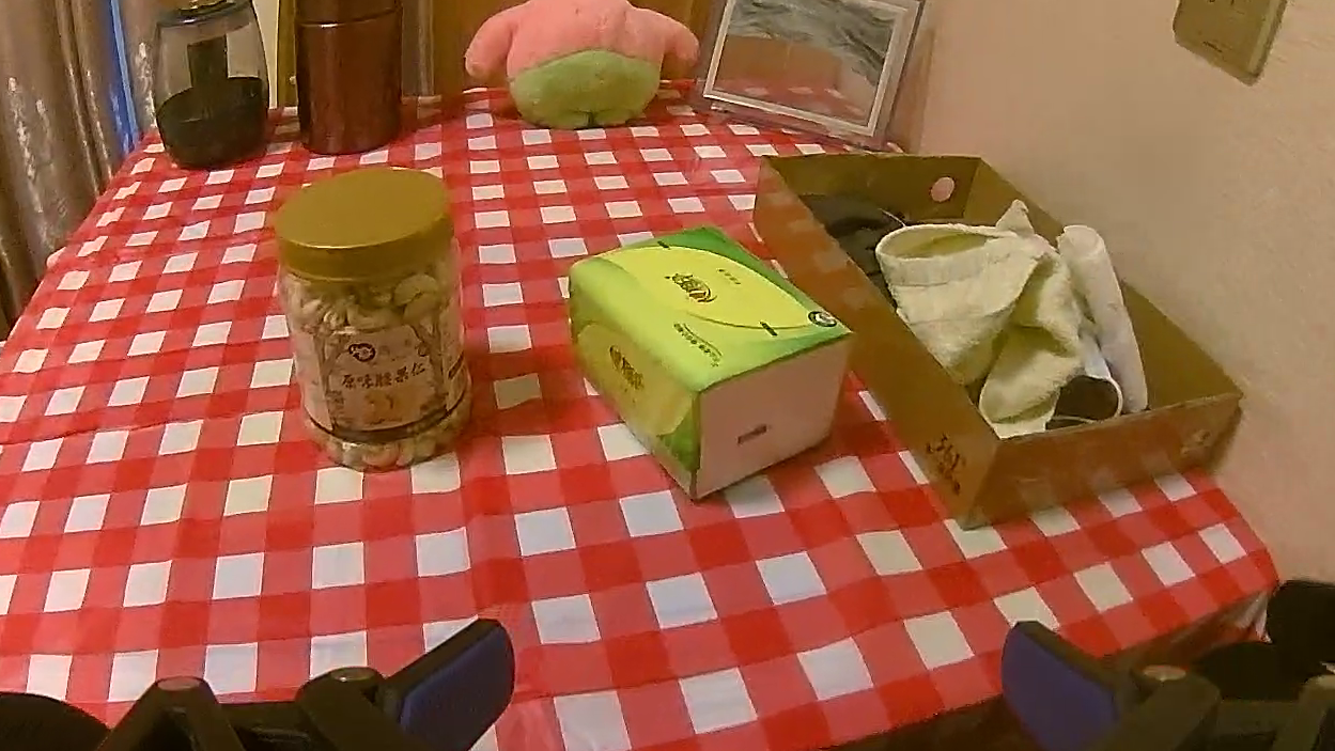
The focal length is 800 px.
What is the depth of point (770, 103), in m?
0.779
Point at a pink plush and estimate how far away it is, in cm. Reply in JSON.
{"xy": [579, 56], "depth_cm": 68.0}
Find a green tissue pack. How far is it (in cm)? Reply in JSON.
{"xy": [711, 355], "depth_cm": 36.1}
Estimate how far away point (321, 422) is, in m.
0.376
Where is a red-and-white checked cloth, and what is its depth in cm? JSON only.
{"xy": [135, 514], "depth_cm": 33.3}
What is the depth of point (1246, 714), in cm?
8.3
